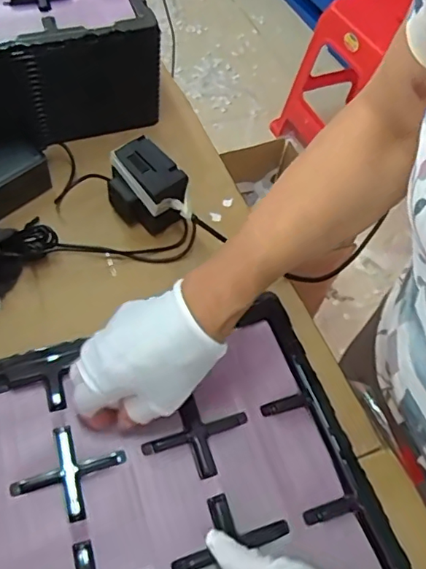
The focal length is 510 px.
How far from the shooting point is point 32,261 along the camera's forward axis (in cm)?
50.0

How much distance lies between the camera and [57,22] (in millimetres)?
528

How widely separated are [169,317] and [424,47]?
0.819 ft

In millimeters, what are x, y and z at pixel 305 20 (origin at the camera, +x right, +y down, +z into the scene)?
(370, -1064, 1963)

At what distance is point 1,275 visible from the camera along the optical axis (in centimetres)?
49.3

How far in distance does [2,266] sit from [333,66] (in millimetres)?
1441

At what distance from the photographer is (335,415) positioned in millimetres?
466

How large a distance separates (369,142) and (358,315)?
1002 millimetres

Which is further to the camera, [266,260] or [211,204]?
[211,204]

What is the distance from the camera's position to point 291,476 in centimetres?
46.0

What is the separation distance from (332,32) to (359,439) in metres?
1.234

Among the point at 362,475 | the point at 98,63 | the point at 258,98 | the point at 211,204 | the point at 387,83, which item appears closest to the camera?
the point at 387,83

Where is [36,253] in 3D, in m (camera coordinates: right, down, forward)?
(-0.176, -0.032, 0.497)

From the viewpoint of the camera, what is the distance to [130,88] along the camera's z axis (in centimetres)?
55.9

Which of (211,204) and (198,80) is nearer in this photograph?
(211,204)

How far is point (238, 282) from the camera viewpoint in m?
0.390

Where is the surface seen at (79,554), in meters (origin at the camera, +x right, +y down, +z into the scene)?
(-0.098, 0.189, 0.395)

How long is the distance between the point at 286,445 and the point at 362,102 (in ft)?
0.952

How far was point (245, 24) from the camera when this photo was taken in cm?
195.9

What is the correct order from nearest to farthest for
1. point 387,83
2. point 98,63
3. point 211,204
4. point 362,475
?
point 387,83
point 362,475
point 98,63
point 211,204

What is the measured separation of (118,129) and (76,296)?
9.03 inches

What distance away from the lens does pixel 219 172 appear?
0.599 m

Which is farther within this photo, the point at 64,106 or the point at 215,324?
the point at 64,106
